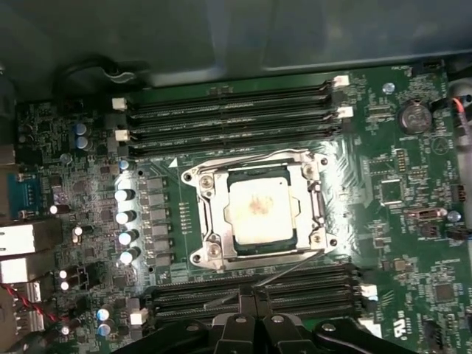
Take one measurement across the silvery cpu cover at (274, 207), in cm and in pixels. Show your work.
True span ≈ 8.4 cm
Endpoints: (199, 217), (323, 201)
Apparent span = √((323 − 199)² + (217 − 201)²) = 125 px
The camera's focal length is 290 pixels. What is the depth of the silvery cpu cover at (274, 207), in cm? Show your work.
Depth = focal length × true span / apparent span = 290 × 8.4 / 125 = 19.5 cm
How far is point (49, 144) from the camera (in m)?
0.199
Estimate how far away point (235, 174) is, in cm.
19.6
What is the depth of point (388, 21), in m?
0.149
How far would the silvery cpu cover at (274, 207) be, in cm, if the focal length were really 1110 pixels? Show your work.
Depth = focal length × true span / apparent span = 1110 × 8.4 / 125 = 74.6 cm
